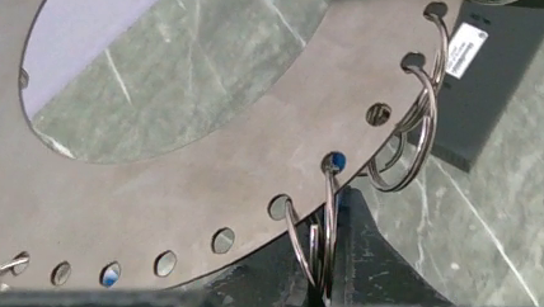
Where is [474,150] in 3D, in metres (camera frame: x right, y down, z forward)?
(0.143, -0.002, 0.372)

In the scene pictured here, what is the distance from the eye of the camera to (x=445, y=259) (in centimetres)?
37.3

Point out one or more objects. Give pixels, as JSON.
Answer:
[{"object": "keyring", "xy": [206, 192]}]

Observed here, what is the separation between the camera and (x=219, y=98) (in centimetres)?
47.1

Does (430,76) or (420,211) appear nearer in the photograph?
(430,76)

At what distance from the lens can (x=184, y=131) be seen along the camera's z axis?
0.467 m

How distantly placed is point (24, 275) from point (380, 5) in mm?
89

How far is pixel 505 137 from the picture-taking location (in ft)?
1.286

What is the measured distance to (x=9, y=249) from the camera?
0.122 meters

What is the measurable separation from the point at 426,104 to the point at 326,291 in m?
0.041

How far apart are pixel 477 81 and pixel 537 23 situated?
0.233 ft

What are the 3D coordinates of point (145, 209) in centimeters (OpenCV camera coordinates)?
(-2.4, 1.1, 11.3)

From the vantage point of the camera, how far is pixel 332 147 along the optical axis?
0.340 feet

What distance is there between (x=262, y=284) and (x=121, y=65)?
0.456 metres

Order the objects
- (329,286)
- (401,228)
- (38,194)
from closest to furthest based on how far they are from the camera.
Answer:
(329,286) → (38,194) → (401,228)

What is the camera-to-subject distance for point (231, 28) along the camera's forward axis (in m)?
0.494

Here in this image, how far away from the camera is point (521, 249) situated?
1.183 feet

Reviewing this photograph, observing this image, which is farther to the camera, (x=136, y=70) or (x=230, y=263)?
(x=136, y=70)
